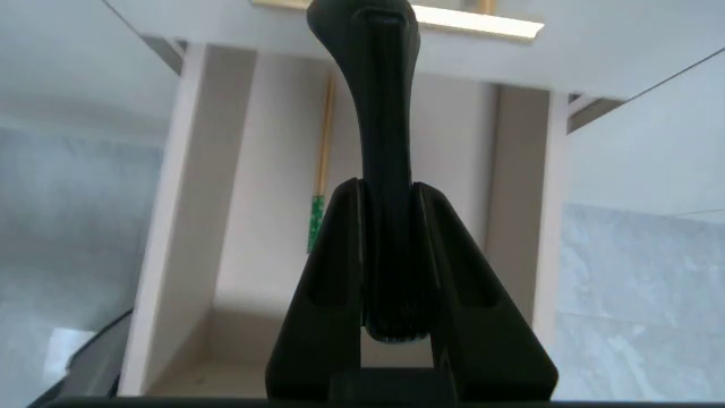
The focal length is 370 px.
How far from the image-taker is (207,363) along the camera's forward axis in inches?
16.62

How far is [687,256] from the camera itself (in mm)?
858

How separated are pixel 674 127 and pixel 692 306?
0.742 m

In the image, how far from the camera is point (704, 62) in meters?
0.259

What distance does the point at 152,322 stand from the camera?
311mm

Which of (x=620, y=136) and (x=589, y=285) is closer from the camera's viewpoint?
(x=620, y=136)

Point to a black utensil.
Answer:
[374, 68]

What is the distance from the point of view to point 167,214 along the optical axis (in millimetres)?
323

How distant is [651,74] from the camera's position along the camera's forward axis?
0.912 feet

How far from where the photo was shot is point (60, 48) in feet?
1.109

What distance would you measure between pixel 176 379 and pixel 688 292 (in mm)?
1064

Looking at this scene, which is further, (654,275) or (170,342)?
(654,275)

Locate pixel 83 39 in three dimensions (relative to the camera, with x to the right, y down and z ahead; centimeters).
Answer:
(-23.8, -14.0, 31.6)

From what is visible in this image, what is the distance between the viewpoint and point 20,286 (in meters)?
0.839

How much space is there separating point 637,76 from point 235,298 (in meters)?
0.455

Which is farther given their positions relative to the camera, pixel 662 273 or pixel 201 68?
pixel 662 273

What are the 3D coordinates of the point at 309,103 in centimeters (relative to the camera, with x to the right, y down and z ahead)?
(-6.7, -12.8, 48.5)

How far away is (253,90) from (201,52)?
0.136 m
